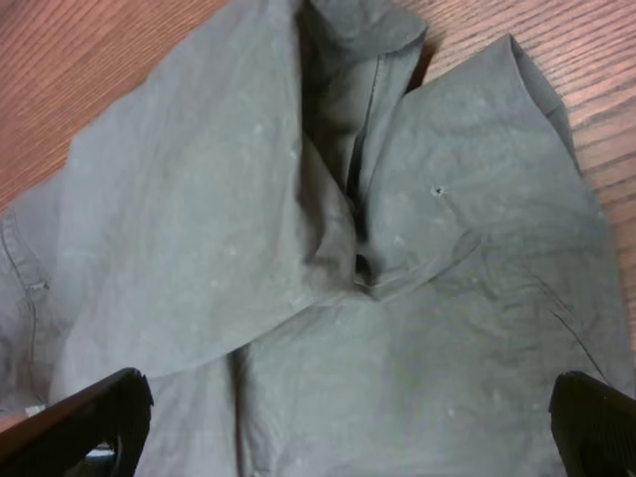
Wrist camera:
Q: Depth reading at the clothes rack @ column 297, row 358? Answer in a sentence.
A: I can't answer that: there isn't a clothes rack in the photo.
Q: Measure how far pixel column 8, row 57 and pixel column 325, row 97 are from each other. Tell me briefly.
A: Around 33.0 cm.
Q: What's the depth of pixel column 581, row 321 in this frame? Tell me briefly.
A: Looks like 21.0 cm.
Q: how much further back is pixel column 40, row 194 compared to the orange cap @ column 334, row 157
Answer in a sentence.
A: There isn't an orange cap in this view.
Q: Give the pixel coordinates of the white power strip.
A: I can't find the white power strip in this picture.
Q: Could you work out the distance between pixel column 627, row 175 and the cloth @ column 327, row 265? Tell me briefly.
A: Just about 15.0 cm.
